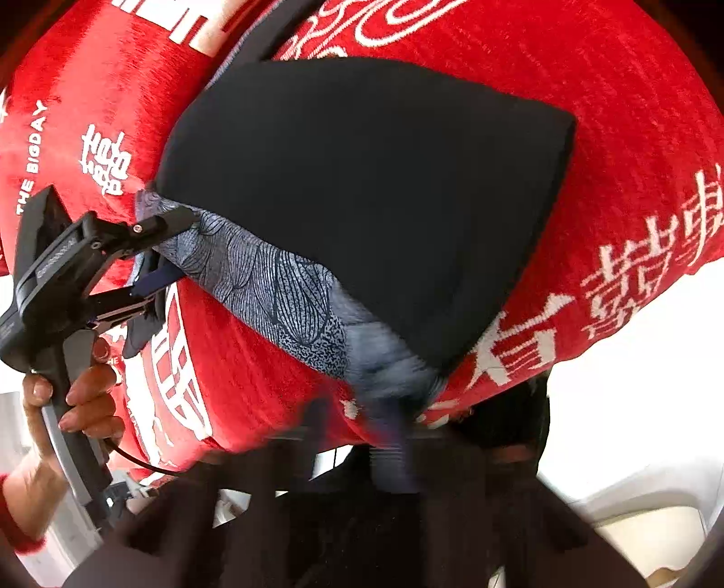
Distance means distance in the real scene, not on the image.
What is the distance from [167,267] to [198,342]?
0.246 ft

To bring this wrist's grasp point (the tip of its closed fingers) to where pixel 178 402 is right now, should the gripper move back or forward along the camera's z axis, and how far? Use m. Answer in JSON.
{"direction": "forward", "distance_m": 0.213}

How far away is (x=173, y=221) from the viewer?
134mm

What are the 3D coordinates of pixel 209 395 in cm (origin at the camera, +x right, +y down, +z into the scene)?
(-14.3, 8.7, 23.1)

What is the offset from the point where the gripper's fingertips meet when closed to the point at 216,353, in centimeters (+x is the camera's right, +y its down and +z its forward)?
(-11.8, 0.3, 7.9)

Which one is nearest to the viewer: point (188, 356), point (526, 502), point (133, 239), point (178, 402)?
point (526, 502)

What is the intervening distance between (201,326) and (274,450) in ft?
0.632

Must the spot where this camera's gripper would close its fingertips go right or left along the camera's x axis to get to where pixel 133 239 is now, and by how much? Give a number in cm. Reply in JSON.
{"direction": "left", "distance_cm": 12.8}

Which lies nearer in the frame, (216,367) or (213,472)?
(213,472)

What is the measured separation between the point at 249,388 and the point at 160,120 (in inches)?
17.40

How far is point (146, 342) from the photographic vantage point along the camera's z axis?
1.372 ft

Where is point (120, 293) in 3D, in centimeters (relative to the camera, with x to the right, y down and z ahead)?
(-21.2, -1.0, 18.2)

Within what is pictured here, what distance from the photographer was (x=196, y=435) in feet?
1.039

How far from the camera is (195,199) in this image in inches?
5.77

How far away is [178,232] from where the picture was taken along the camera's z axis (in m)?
0.137

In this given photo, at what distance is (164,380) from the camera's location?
1.230 ft

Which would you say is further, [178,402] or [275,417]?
[178,402]

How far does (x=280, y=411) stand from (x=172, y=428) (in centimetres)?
40.2

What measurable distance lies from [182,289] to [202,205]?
135 millimetres

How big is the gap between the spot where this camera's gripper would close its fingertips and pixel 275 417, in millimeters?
84

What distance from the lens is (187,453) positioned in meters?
0.380

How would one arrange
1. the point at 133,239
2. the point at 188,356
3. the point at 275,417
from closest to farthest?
the point at 133,239
the point at 275,417
the point at 188,356

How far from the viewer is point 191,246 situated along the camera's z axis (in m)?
0.161

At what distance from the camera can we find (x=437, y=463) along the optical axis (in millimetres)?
61

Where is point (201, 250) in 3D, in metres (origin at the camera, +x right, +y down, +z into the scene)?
(-0.100, -0.035, 0.155)

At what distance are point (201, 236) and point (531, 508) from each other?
0.646 ft

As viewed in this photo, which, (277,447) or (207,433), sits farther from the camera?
(207,433)
